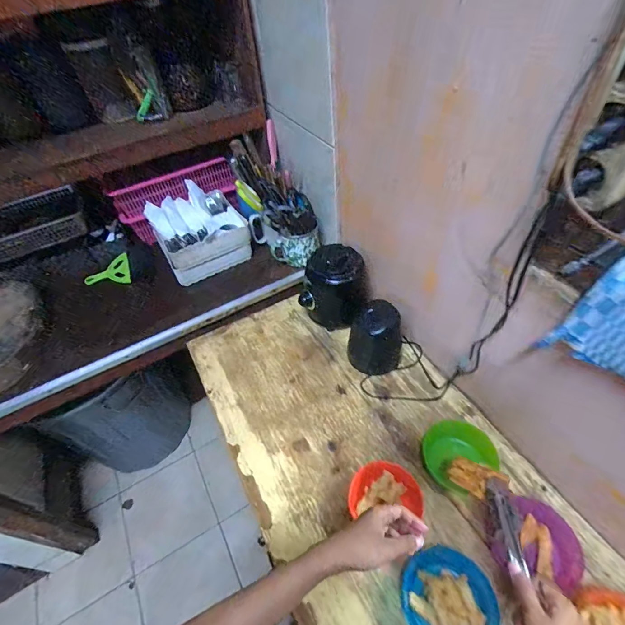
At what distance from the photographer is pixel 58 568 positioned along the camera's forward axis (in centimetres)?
119.3

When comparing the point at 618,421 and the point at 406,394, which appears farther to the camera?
the point at 406,394

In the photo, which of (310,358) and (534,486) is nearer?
(534,486)

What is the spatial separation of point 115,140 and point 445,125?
31.57 inches

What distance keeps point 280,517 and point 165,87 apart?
0.97 metres

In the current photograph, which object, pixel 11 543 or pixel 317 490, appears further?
pixel 11 543

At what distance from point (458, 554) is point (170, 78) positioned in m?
1.12

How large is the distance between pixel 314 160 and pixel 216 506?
47.62 inches

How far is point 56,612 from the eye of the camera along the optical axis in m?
1.13

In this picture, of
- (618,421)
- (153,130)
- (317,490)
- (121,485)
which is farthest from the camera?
(121,485)

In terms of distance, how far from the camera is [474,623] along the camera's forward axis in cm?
46.3

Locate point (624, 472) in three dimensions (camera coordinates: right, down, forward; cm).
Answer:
(40.5, 20.8, 45.9)

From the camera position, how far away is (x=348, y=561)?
0.40 metres

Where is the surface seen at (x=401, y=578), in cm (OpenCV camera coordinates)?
(12.5, 37.4, 49.8)

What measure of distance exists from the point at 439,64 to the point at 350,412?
574 millimetres

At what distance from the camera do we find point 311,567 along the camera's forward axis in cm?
38.1

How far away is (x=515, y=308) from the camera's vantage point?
19.01 inches

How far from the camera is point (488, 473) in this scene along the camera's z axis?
49.7cm

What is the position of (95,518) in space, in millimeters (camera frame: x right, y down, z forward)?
(-784, 745, 1278)

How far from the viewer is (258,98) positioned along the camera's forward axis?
906 millimetres

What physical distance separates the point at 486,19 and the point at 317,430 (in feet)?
2.09

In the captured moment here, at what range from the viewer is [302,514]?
0.58 m

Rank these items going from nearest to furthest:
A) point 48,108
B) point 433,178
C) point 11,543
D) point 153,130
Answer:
point 433,178 → point 48,108 → point 153,130 → point 11,543
